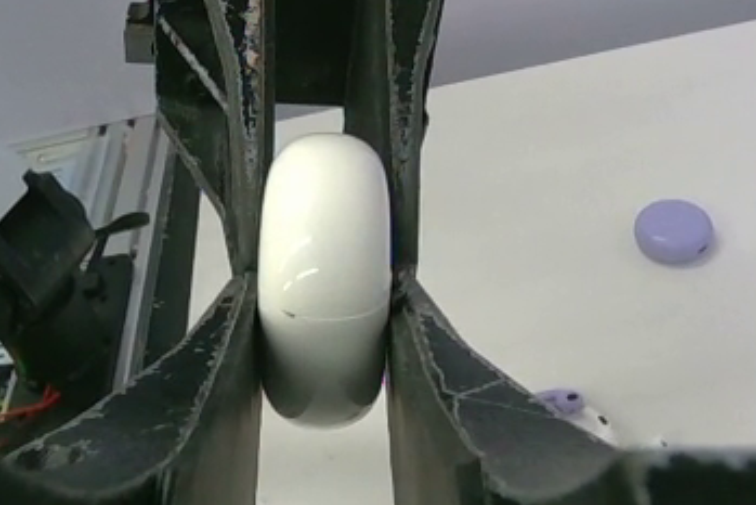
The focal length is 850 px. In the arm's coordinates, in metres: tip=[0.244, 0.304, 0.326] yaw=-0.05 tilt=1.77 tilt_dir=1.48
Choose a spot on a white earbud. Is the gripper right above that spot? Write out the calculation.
White earbud: pixel (326, 206)
Where the gripper would land: (327, 293)
Offset right in the picture ≈ 0.004 m
Offset up in the picture ≈ -0.008 m (measured parallel to the ground, though from here the point appears above the landing spot)
Picture right, in the arm's axes = (cos(yaw), sin(yaw)) = (cos(-0.05), sin(-0.05)) = (0.999, -0.050)
Picture up, in the arm's axes = (-sin(yaw), cos(yaw)) = (0.050, 0.999)
Move = offset right * picture right + offset up * picture up = 0.004 * (0.999, -0.050) + (-0.008) * (0.050, 0.999) = (0.004, -0.008) m
Goal = tip + move = (0.244, 0.304) + (0.004, -0.008) = (0.248, 0.296) m
Length of the move = sqrt(0.004^2 + (-0.008)^2) = 0.009 m
Lined up (within 0.02 m)? 0.009 < 0.02, so yes
